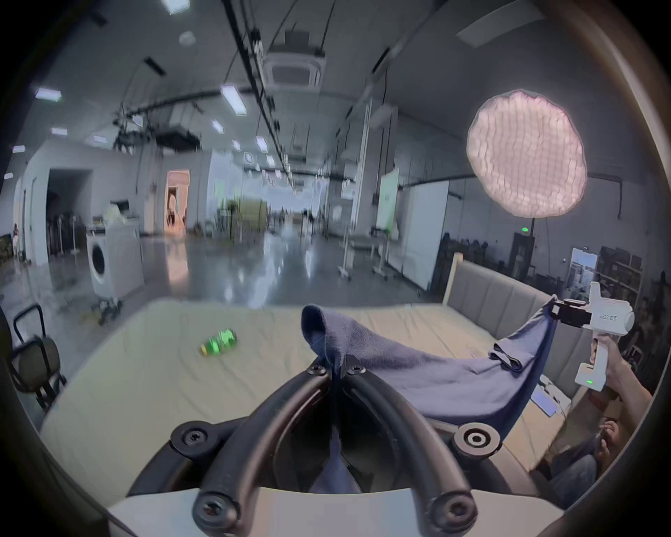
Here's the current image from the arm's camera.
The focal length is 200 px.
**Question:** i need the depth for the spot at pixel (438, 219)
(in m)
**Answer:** 2.79 m.

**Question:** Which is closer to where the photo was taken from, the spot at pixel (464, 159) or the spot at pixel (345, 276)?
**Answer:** The nearer one is the spot at pixel (345, 276).

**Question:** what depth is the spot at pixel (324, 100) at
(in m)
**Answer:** The camera is 5.05 m from the spot at pixel (324, 100).

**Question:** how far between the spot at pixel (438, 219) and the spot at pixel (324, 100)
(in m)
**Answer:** Looks like 5.70 m.

